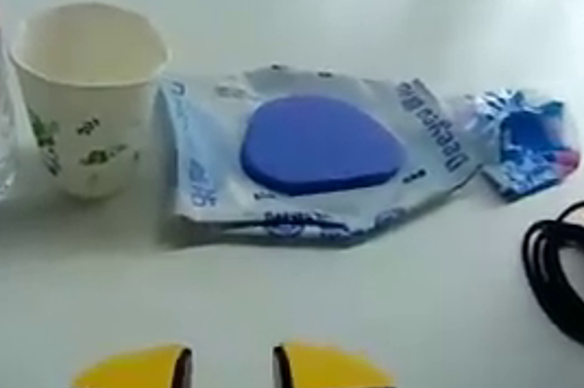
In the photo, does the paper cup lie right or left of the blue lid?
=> left
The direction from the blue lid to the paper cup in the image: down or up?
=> up
